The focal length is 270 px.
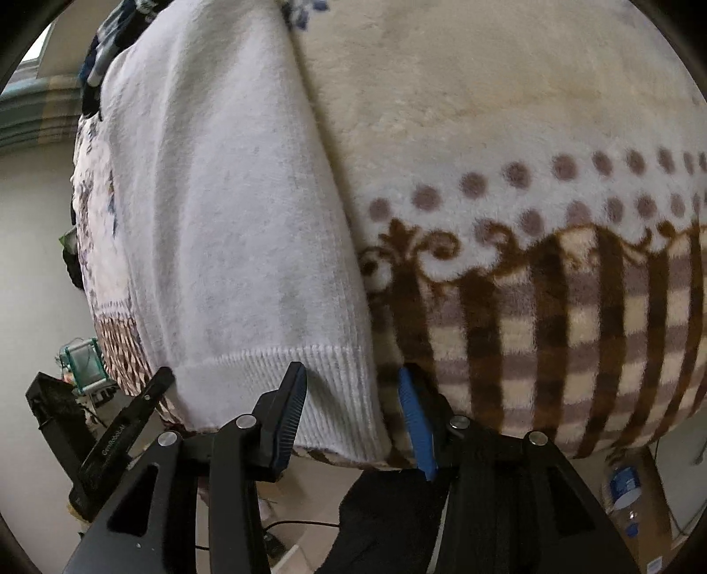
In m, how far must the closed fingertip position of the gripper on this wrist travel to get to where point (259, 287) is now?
0.07

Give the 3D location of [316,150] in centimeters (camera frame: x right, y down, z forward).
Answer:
(-1.6, -6.5, 11.0)

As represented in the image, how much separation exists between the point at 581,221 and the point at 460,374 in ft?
0.26

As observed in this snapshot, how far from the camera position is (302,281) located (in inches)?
4.84

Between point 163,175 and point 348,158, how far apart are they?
0.17 m

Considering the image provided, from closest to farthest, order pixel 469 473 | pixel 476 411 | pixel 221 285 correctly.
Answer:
pixel 469 473
pixel 476 411
pixel 221 285

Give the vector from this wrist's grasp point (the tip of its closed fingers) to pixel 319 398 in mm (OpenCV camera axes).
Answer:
(-18, 18, 5)

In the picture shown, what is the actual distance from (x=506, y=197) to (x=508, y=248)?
0.02 metres

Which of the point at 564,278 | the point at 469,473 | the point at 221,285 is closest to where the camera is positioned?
the point at 469,473

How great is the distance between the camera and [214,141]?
14.0cm

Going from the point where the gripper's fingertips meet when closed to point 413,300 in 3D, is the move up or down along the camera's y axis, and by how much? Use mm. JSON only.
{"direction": "up", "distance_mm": 34}

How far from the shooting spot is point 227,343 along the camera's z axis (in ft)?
0.55

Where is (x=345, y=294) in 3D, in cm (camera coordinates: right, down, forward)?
(-0.3, 0.0, 11.6)

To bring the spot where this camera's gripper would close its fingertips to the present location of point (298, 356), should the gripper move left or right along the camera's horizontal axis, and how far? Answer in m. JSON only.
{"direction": "left", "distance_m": 0.028}

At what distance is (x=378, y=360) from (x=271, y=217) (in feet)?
0.28

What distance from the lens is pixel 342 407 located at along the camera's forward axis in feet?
0.42

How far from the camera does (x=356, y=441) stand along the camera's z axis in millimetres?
132

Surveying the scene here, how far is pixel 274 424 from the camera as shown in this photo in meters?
0.08

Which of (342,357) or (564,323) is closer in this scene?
(564,323)

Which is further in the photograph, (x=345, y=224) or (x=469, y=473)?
(x=345, y=224)

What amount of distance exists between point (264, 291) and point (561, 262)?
0.14m

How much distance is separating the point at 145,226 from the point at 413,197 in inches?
9.96

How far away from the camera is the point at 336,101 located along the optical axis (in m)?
0.10

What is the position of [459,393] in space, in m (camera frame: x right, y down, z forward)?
(0.048, 0.045, 0.110)

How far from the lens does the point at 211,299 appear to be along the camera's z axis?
0.547 ft

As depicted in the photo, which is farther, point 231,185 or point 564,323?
point 231,185

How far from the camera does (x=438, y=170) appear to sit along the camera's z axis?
0.09 meters
